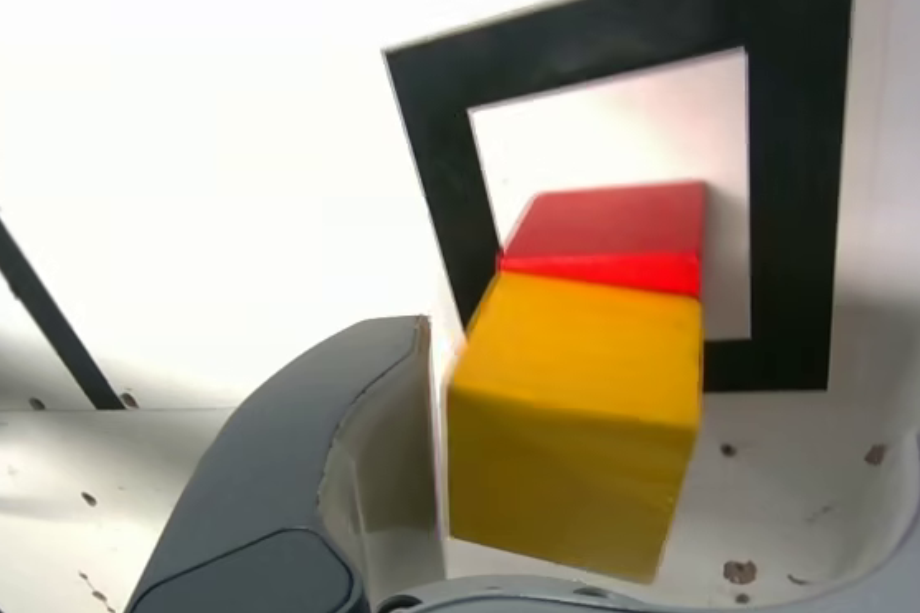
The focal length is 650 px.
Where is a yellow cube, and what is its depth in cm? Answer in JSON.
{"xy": [572, 399], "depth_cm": 10.6}
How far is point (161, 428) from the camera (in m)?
0.28
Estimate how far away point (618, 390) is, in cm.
10.6
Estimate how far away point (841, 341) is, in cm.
16.1
